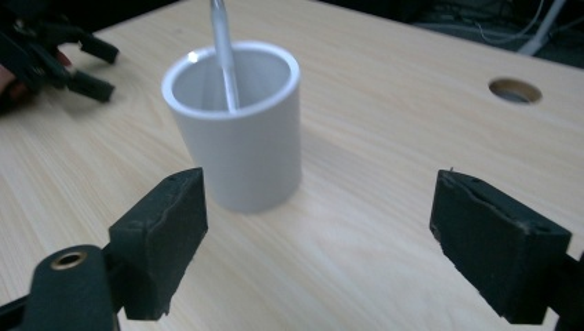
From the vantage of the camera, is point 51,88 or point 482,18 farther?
point 482,18

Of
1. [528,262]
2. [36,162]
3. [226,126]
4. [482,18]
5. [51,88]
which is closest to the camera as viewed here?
[528,262]

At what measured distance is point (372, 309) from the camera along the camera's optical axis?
0.586 feet

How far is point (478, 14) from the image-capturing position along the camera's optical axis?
6.012ft

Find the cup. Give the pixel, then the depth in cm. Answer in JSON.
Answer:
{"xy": [237, 130], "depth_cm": 17.1}

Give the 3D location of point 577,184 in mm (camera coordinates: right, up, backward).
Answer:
(224, -15, -233)

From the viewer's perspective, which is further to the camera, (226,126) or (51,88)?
(51,88)

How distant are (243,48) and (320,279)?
0.550 ft

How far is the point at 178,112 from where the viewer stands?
16.9cm

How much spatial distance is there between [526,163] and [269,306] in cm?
23.8

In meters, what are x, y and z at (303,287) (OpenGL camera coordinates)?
(0.008, -0.078, -0.190)

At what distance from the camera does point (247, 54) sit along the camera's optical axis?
0.22 meters

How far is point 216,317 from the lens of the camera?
0.590 feet

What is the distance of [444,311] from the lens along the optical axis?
176 millimetres

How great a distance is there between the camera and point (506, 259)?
67 millimetres

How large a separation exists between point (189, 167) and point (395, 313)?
0.20 m

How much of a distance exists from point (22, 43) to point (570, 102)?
1.787 ft

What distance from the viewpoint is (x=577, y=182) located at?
0.23 m
